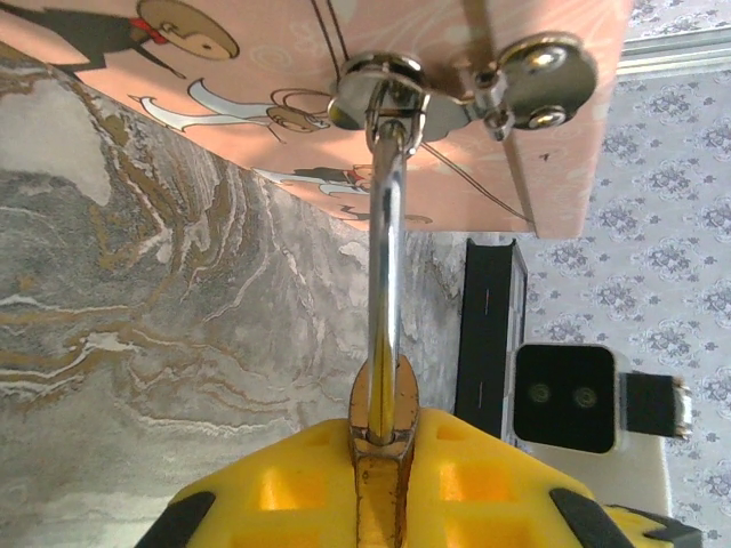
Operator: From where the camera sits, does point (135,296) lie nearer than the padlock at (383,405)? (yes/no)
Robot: no
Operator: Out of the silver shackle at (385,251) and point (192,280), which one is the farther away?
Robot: point (192,280)
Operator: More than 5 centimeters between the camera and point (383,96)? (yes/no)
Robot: yes
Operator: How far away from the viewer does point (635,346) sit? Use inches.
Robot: 24.2 inches
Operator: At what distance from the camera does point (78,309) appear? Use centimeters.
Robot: 8.0 centimeters
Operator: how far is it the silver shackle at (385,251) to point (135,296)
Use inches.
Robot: 2.3 inches
